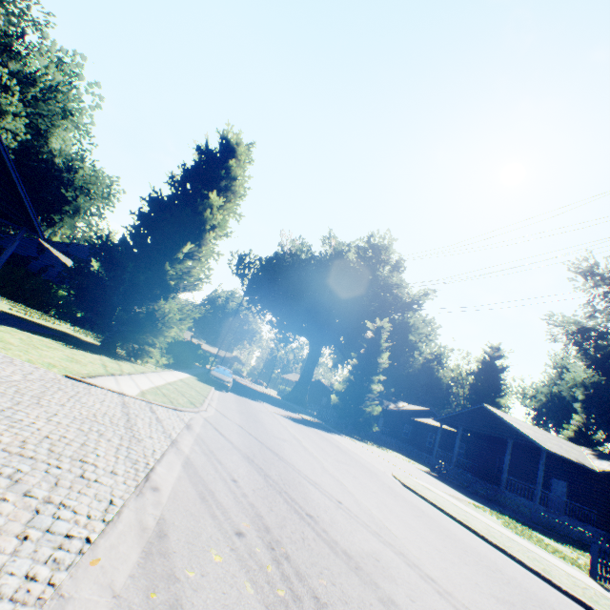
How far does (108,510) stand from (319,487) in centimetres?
524

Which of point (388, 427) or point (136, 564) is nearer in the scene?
point (136, 564)

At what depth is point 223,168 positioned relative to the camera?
2156 centimetres

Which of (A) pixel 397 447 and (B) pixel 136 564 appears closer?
(B) pixel 136 564

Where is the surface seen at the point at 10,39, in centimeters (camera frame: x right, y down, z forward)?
(-2214, -1999, 2297)

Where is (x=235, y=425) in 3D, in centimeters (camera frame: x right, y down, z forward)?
(-246, 428, 1084)

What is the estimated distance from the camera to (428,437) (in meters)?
37.5

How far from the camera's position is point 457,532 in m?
8.46

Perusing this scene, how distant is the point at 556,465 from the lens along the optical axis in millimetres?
23484

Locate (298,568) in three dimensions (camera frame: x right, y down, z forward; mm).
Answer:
(-71, 3007, 3480)

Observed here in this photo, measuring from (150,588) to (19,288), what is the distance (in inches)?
1552

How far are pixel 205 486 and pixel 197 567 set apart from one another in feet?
6.40

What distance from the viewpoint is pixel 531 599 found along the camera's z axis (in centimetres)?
553

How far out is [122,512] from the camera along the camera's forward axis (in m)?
3.16

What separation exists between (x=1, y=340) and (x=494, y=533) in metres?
16.5

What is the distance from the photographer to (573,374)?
114ft

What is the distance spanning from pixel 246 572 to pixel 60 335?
1896 cm

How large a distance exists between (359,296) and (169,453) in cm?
5286

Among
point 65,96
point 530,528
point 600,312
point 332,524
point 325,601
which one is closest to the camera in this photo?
point 325,601

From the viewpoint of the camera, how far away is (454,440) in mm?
33594

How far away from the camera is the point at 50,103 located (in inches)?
997

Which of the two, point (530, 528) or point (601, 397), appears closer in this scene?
point (530, 528)

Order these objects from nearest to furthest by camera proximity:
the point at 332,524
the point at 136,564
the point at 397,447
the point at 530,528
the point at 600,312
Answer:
the point at 136,564 → the point at 332,524 → the point at 530,528 → the point at 600,312 → the point at 397,447
